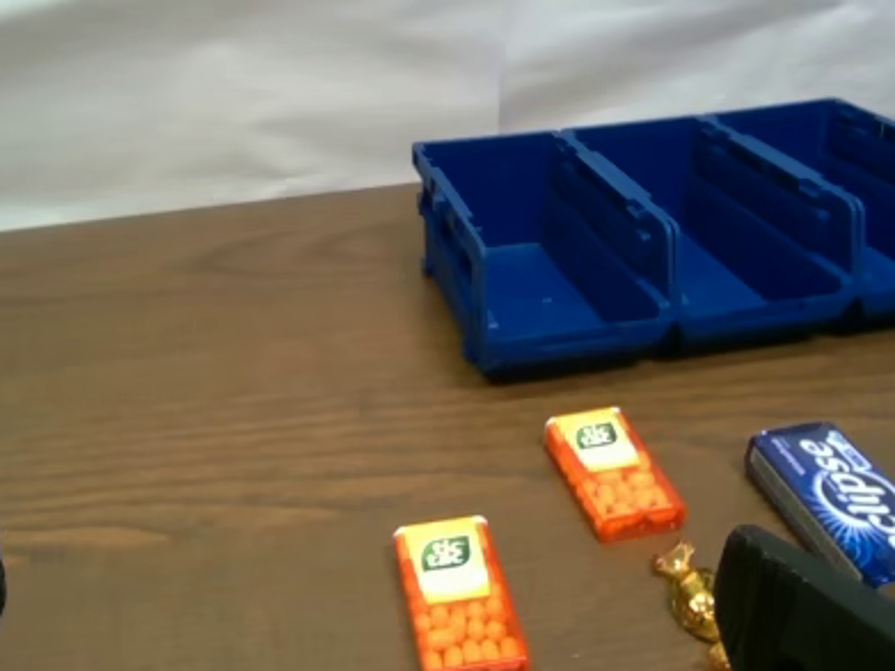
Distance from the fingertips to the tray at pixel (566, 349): 12.0 inches.
